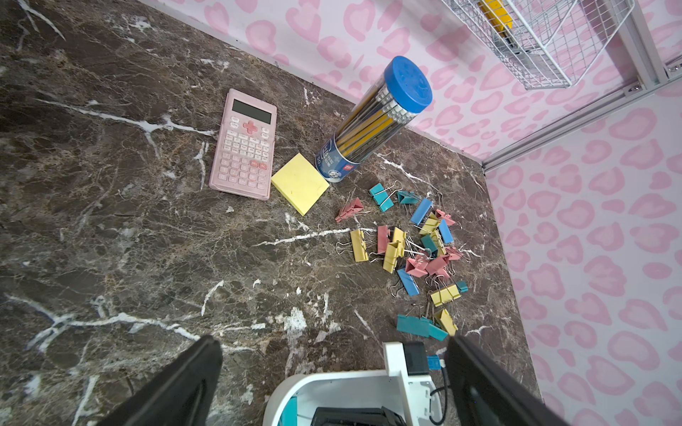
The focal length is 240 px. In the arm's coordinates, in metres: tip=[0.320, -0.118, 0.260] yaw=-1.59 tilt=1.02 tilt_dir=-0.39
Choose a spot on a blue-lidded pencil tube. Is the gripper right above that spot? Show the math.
Blue-lidded pencil tube: pixel (399, 96)
Going straight down, the gripper lands at: (229, 339)
Error right in the picture ≈ 0.110 m
Error up in the picture ≈ 0.238 m
Picture right, in the arm's axes = (cos(yaw), sin(yaw)) = (cos(-1.59), sin(-1.59)) = (-0.019, -1.000)
Picture up, in the arm's axes = (-sin(yaw), cos(yaw)) = (1.000, -0.019)
Move = error right × picture right + error up × picture up = 0.110 × (-0.019, -1.000) + 0.238 × (1.000, -0.019) = (0.236, -0.115) m
Goal = tip + move = (0.320, -0.118) + (0.236, -0.115) = (0.556, -0.233) m
Length of the move = √(0.236² + (-0.115)²) = 0.263 m
Lined up (within 0.02 m)? 0.263 ≥ 0.02, so no
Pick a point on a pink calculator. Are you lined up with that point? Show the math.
Pink calculator: pixel (245, 148)
Going straight down, the gripper lands at: (229, 339)
Error right in the picture ≈ -0.025 m, after correcting for the viewing angle (in raw pixels, the point is right of the landing spot)
Error up in the picture ≈ 0.240 m
Picture right, in the arm's axes = (cos(yaw), sin(yaw)) = (cos(-1.59), sin(-1.59)) = (-0.019, -1.000)
Picture up, in the arm's axes = (-sin(yaw), cos(yaw)) = (1.000, -0.019)
Move = error right × picture right + error up × picture up = -0.025 × (-0.019, -1.000) + 0.240 × (1.000, -0.019) = (0.240, 0.020) m
Goal = tip + move = (0.320, -0.118) + (0.240, 0.020) = (0.560, -0.098) m
Length of the move = √(0.240² + 0.020²) = 0.241 m
Lined up (within 0.02 m)? 0.241 ≥ 0.02, so no
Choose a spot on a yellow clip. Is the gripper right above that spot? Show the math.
Yellow clip: pixel (356, 234)
Going straight down, the gripper lands at: (229, 339)
Error right in the picture ≈ 0.178 m
Error up in the picture ≈ 0.153 m
Picture right, in the arm's axes = (cos(yaw), sin(yaw)) = (cos(-1.59), sin(-1.59)) = (-0.019, -1.000)
Picture up, in the arm's axes = (-sin(yaw), cos(yaw)) = (1.000, -0.019)
Move = error right × picture right + error up × picture up = 0.178 × (-0.019, -1.000) + 0.153 × (1.000, -0.019) = (0.150, -0.181) m
Goal = tip + move = (0.320, -0.118) + (0.150, -0.181) = (0.470, -0.299) m
Length of the move = √(0.150² + (-0.181)²) = 0.235 m
Lined up (within 0.02 m)? 0.235 ≥ 0.02, so no
